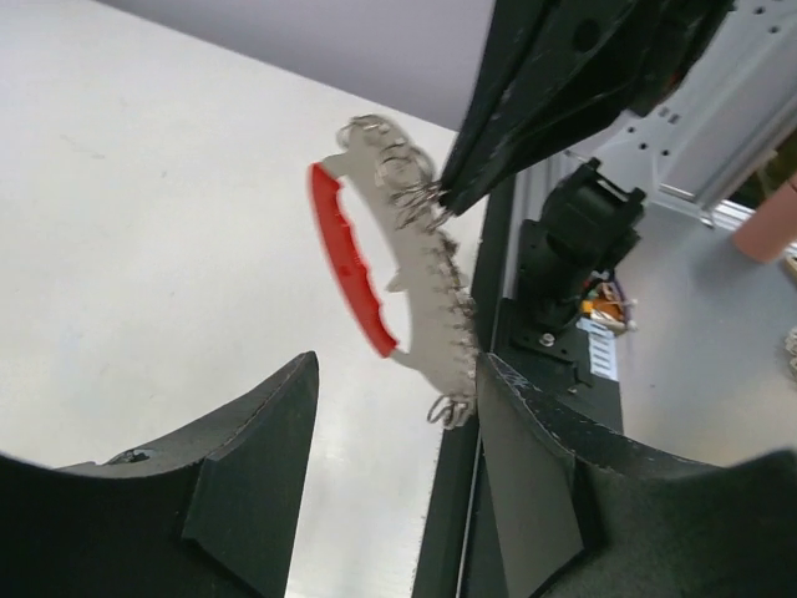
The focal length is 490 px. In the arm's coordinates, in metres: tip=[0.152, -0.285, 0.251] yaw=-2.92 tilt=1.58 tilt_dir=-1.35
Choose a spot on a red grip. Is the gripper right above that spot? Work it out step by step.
Red grip: pixel (350, 268)
Spot straight below the gripper: (313, 552)
Offset right in the picture ~ -0.013 m (measured parallel to the ground, though from here the point appears right of the landing spot)
Offset up in the picture ~ 0.072 m
Picture right, in the arm's axes = (cos(yaw), sin(yaw)) = (cos(-2.92), sin(-2.92)) = (-0.976, -0.220)
Picture up, in the arm's axes = (-sin(yaw), cos(yaw)) = (0.220, -0.976)
Move = offset right * picture right + offset up * picture up = -0.013 * (-0.976, -0.220) + 0.072 * (0.220, -0.976) = (0.029, -0.067) m
Goal = tip + move = (0.152, -0.285) + (0.029, -0.067) = (0.181, -0.352) m
Distance to move = sqrt(0.029**2 + (-0.067)**2) = 0.073 m
Lined up (within 0.02 m)? 0.073 >= 0.02, so no
